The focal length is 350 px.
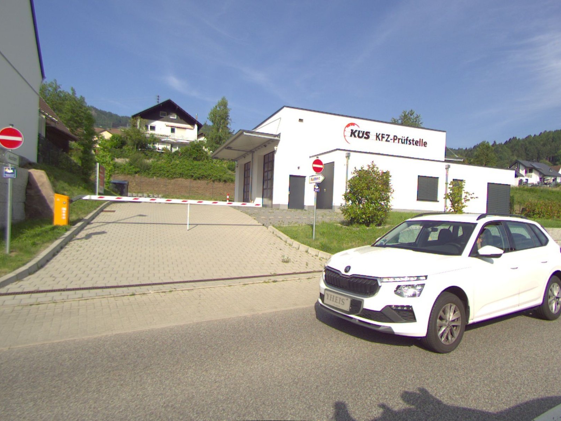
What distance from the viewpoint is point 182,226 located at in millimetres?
11763

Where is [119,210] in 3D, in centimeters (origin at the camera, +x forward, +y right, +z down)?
(1395, -654, 1)

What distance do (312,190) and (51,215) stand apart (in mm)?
14664

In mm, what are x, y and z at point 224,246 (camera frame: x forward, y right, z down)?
(9547, -1547, 961)

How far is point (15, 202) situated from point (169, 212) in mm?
5326

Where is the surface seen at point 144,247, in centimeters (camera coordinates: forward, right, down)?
(866, -344, 89)

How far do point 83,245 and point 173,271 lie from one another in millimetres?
2927

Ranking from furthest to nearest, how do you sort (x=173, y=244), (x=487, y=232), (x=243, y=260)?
(x=173, y=244)
(x=243, y=260)
(x=487, y=232)

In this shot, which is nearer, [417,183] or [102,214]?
[102,214]

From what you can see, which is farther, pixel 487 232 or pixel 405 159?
pixel 405 159

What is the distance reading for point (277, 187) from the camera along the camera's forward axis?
72.4 ft

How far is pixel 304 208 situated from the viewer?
18.8 m

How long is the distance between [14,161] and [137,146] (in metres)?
41.1

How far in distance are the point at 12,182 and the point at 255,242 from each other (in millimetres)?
7454

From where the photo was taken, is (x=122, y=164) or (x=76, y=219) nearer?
(x=76, y=219)

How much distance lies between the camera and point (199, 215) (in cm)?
1421

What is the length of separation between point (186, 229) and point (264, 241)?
2.68m

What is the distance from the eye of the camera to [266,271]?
310 inches

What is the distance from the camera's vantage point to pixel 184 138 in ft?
200

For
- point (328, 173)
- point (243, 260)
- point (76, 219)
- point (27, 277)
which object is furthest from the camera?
point (328, 173)

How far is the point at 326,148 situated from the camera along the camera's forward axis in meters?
23.0

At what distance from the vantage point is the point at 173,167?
165 feet

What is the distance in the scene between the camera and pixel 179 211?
1490 cm
